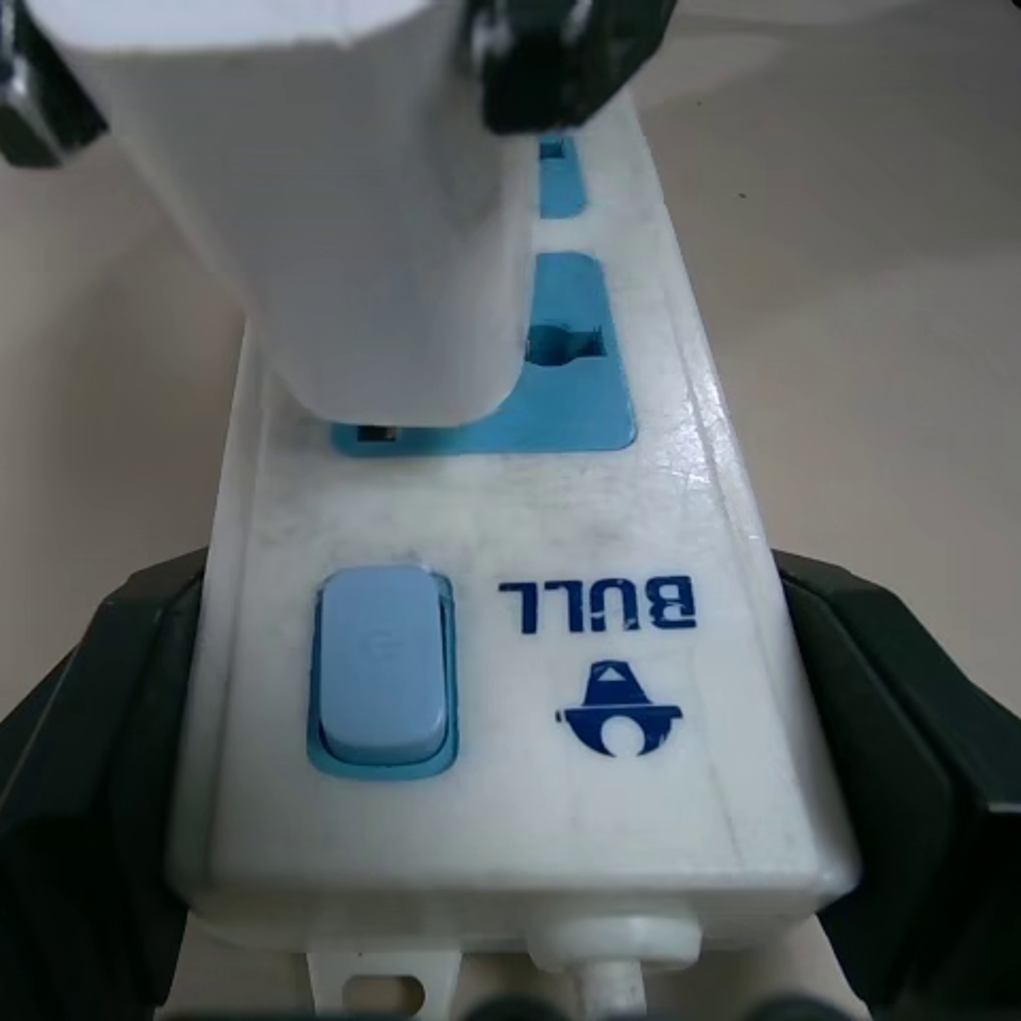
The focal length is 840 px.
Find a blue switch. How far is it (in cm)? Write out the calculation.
Location: (386, 662)
Edges: (381, 566), (381, 764)
Size in pixels = 764 - 566 = 198 px
Real size ~ 1.8 cm
Depth = focal length * real size / size in pixels = 840 * 1.8 / 198 = 7.6 cm
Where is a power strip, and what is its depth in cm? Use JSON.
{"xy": [564, 617], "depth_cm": 7.9}
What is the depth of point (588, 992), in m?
0.073
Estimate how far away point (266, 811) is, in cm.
7.0
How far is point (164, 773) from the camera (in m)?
0.071
